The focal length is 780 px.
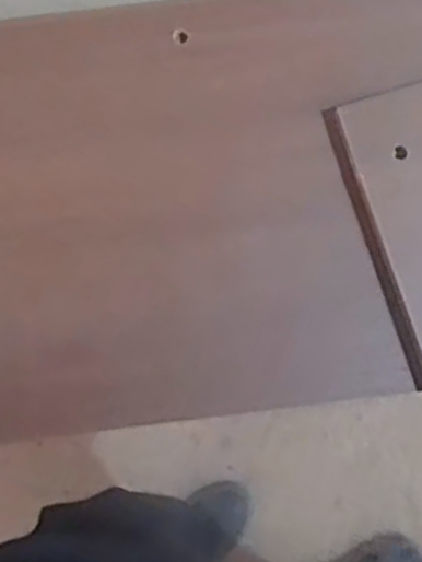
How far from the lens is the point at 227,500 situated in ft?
4.793

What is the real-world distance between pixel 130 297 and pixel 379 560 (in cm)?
100.7

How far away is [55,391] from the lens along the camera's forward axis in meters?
0.564

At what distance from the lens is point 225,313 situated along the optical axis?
0.577 m

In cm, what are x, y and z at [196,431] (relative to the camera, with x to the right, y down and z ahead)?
(-2.7, 27.4, 154.1)

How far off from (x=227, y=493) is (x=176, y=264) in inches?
38.26

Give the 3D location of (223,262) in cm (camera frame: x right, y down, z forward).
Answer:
(0.9, -1.4, 57.7)

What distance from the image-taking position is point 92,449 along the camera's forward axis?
1.576 m

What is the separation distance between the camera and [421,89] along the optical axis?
550 millimetres

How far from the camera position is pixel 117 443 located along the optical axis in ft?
5.144

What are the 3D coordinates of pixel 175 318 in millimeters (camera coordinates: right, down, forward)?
(-25, 25, 575)

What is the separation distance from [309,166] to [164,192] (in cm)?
10.9

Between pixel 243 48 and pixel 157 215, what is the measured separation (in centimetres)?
14.3

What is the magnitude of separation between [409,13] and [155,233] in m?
0.255

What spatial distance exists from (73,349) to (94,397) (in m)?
0.036

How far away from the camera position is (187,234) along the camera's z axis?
578 mm

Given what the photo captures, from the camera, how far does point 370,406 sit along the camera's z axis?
1.509 meters

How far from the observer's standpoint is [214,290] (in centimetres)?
57.7
